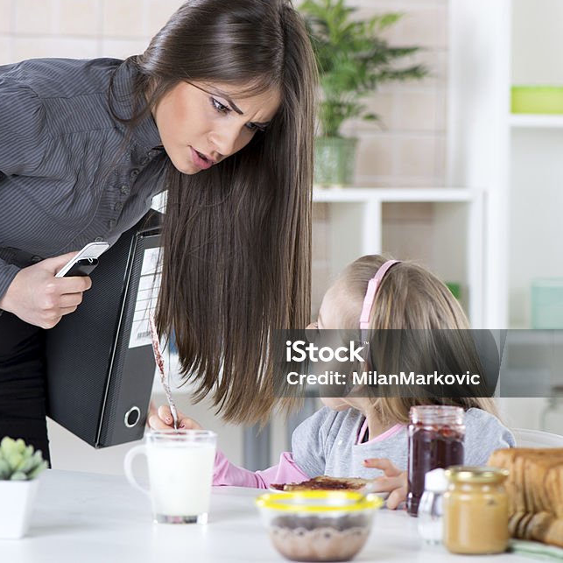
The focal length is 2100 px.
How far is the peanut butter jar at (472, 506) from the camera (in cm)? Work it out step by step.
Edge pixels: (475, 467), (475, 555)
Physical size ≈ 7.6 cm
Apparent size = 555 − 467 = 88 px
Depth = focal length × physical size / apparent size = 2100 × 7.6 / 88 = 181.4 cm
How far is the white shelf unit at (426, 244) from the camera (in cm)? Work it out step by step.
Edge pixels: (326, 257), (484, 257)
Physical size ≈ 32.1 cm
Apparent size = 484 − 326 = 158 px
Depth = focal length × physical size / apparent size = 2100 × 32.1 / 158 = 426.6 cm
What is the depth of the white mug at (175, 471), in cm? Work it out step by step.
Edge pixels: (171, 430), (171, 524)
Physical size ≈ 8.6 cm
Apparent size = 524 − 430 = 94 px
Depth = focal length × physical size / apparent size = 2100 × 8.6 / 94 = 192.1 cm
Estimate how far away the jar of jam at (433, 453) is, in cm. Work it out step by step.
Edge pixels: (417, 405), (415, 516)
Physical size ≈ 10.4 cm
Apparent size = √((417 − 415)² + (516 − 405)²) = 111 px
Depth = focal length × physical size / apparent size = 2100 × 10.4 / 111 = 196.8 cm
